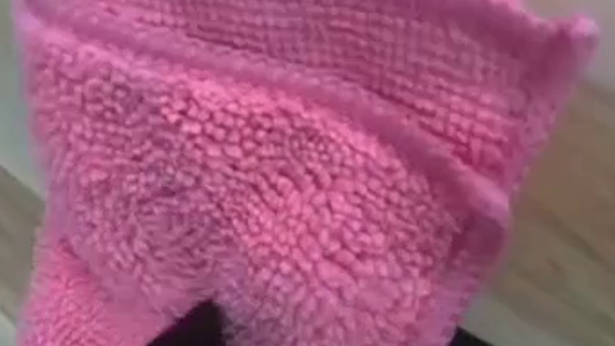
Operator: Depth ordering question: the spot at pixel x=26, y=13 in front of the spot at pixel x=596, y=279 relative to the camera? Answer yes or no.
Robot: No
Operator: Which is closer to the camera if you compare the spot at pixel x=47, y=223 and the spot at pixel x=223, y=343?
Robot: The spot at pixel x=223, y=343
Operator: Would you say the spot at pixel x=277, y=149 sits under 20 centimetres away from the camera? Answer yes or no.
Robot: Yes
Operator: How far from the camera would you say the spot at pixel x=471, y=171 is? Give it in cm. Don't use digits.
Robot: Eight centimetres
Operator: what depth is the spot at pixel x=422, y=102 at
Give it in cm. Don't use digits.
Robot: Eight centimetres
